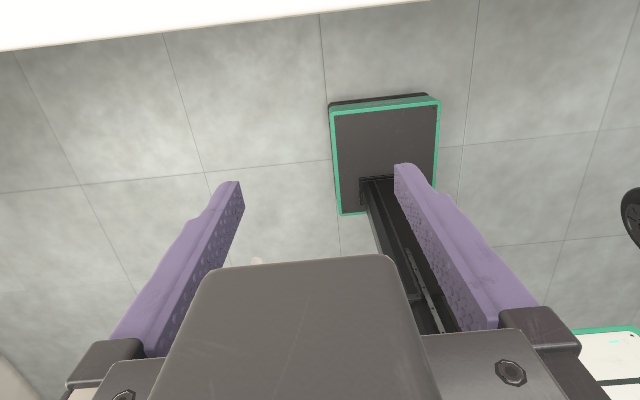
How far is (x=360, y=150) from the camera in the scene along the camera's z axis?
1184 millimetres

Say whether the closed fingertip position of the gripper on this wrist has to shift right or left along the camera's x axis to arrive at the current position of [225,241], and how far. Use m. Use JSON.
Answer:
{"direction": "left", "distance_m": 0.040}

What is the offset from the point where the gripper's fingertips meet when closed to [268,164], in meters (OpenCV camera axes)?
(-0.238, -0.157, 1.294)

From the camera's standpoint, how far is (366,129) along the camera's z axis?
114.7 cm

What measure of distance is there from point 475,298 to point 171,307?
0.083 m

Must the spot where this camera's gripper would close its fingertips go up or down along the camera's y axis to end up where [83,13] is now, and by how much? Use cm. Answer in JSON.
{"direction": "up", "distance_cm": 29.1}

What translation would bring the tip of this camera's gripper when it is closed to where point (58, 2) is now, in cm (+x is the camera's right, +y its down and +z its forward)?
(-41.0, -30.4, 32.8)

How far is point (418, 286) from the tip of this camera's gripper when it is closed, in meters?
0.620

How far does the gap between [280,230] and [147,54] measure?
3.135ft

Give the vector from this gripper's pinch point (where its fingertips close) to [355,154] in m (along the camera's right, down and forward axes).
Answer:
(0.135, -0.165, 1.022)

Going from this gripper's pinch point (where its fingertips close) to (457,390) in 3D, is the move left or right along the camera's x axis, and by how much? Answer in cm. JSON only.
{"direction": "right", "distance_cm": 2.4}

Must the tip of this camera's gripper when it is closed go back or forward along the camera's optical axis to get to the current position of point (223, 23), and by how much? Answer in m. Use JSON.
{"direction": "forward", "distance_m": 0.352}

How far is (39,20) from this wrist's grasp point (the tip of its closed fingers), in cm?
63.0

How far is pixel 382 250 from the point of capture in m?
0.872

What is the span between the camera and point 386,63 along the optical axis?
4.157 feet

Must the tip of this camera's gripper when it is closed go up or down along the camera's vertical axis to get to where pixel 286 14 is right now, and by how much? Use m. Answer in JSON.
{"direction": "up", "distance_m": 0.295}

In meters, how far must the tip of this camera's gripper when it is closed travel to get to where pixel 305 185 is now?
1.351

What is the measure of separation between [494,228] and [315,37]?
1.289m

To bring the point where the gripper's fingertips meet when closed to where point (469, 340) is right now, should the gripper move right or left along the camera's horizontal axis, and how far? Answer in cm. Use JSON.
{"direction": "right", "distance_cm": 2.9}

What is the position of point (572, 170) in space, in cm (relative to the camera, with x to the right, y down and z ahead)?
(120.4, -14.1, 150.3)
